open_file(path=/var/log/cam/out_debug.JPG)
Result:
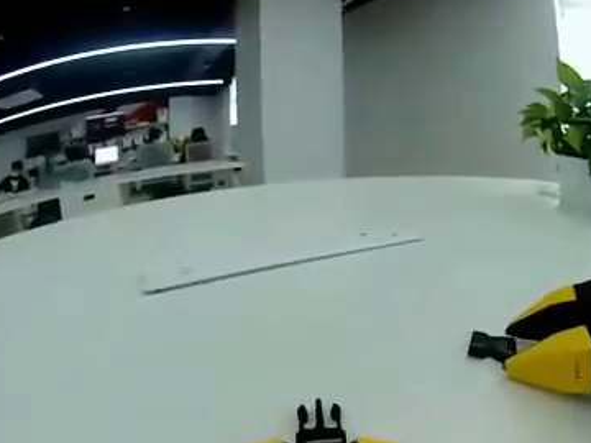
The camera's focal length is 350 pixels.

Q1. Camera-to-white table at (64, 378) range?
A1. about 157 mm

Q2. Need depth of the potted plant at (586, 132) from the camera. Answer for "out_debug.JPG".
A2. about 533 mm

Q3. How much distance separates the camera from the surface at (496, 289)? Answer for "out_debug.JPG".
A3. about 247 mm

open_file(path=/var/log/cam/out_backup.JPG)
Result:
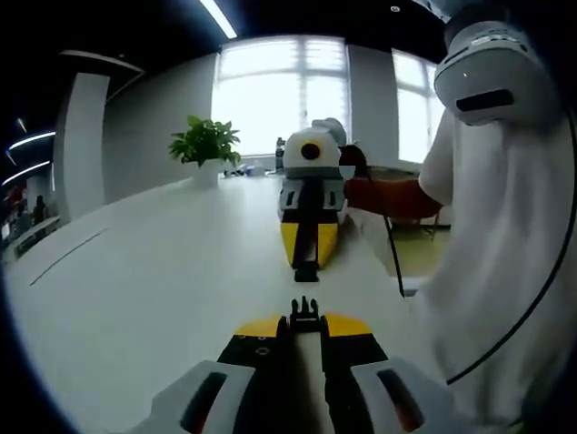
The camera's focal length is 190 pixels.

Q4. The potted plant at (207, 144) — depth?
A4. about 801 mm

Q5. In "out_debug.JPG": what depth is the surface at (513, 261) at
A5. about 307 mm

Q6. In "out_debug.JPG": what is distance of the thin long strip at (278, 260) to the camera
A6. about 330 mm

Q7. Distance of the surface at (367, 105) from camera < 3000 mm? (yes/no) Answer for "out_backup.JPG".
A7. yes

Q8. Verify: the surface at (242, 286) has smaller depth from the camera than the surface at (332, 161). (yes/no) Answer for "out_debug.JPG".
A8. yes

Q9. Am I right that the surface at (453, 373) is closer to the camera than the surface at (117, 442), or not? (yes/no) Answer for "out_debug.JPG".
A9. no

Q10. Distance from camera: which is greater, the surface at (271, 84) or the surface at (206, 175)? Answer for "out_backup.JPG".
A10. the surface at (271, 84)

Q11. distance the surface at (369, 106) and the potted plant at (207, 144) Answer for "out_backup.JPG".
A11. about 2105 mm

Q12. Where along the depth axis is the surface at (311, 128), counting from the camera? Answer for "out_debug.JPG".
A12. about 3006 mm

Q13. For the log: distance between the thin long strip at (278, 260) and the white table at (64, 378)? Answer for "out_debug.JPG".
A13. about 217 mm

